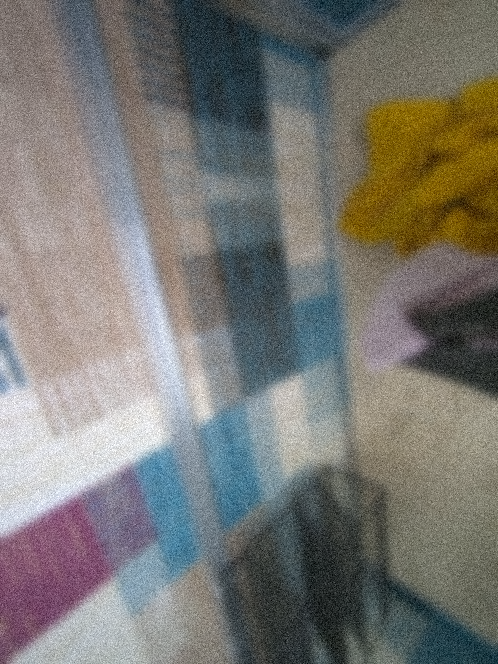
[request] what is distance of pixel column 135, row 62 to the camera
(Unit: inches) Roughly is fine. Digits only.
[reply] 13
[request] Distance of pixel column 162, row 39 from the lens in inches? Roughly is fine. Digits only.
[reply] 14
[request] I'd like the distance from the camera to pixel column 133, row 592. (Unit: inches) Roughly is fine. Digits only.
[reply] 14
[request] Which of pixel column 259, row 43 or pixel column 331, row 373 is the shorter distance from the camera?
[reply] pixel column 259, row 43
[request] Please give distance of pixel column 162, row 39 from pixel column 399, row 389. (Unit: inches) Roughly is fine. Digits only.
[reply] 25
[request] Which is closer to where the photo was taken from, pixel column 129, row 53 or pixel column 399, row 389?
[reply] pixel column 129, row 53
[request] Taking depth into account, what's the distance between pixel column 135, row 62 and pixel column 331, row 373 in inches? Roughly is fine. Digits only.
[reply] 23
